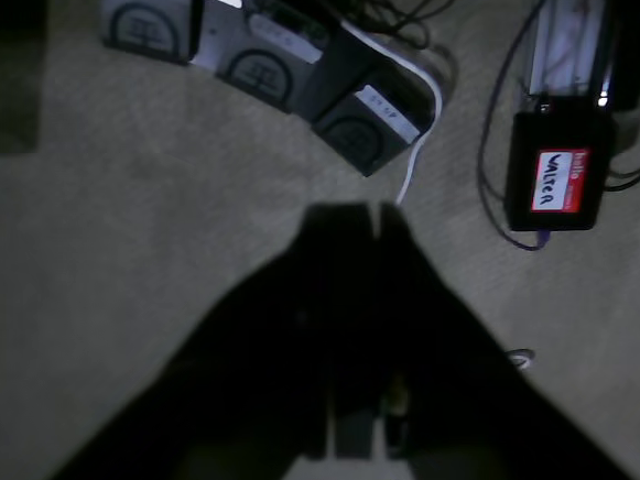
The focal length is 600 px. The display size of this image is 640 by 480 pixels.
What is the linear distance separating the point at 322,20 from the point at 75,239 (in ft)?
1.567

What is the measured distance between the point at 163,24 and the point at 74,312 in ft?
1.640

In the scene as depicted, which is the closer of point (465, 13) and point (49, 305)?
point (465, 13)

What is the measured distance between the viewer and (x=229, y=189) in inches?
31.41

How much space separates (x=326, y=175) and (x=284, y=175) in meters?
0.054

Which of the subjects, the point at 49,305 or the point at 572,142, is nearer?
the point at 572,142

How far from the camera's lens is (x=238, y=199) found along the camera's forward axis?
2.640ft

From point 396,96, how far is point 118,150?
0.366 meters

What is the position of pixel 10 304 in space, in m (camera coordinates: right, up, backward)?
(-0.481, -0.102, -0.949)

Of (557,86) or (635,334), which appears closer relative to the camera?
(557,86)

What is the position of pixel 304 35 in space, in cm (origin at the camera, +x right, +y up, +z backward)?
(-1.5, 21.1, -63.5)

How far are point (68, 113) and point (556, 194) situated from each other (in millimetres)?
596

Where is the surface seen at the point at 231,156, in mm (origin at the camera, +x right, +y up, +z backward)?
(-110, 104, -771)

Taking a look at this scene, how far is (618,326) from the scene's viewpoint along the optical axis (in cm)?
89.1

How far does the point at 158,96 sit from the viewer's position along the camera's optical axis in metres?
0.740

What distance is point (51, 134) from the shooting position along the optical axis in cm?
78.6

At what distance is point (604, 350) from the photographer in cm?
92.2

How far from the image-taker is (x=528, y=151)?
25.81 inches

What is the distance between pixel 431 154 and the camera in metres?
0.770

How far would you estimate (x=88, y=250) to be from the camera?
876 mm

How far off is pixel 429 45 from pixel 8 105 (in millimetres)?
518
